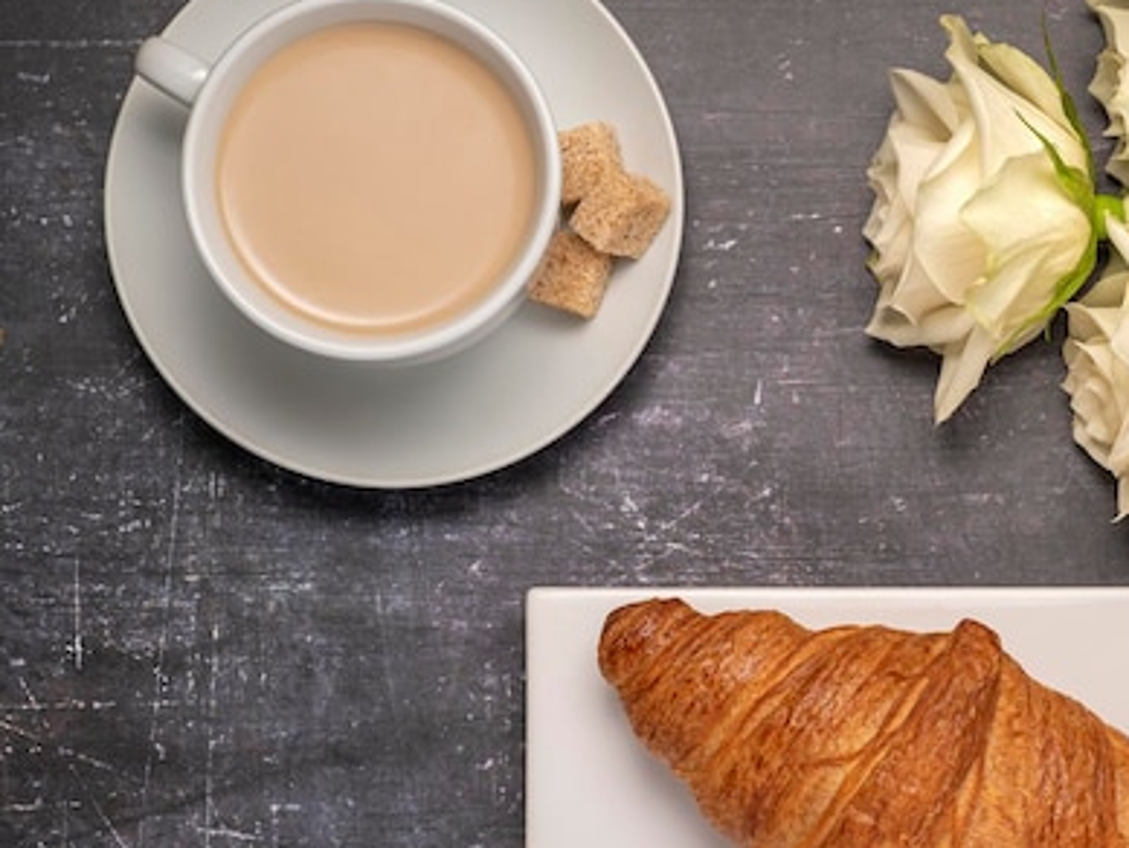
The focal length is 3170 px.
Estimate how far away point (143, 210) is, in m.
0.794
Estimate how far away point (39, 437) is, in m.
0.827
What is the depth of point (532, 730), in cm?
80.6
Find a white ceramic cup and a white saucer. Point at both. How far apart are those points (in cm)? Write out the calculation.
White ceramic cup: pixel (210, 126), depth ≈ 75.4 cm
White saucer: pixel (451, 390), depth ≈ 79.9 cm
Offset across the image ≈ 8.0 cm
Depth offset = 79.9 - 75.4 = 4.5 cm
Distance = sqrt(offset across the image^2 + depth offset^2) = sqrt(8.0^2 + 4.5^2) = 9.2 cm
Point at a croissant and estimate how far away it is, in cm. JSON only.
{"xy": [947, 800], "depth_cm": 75.9}
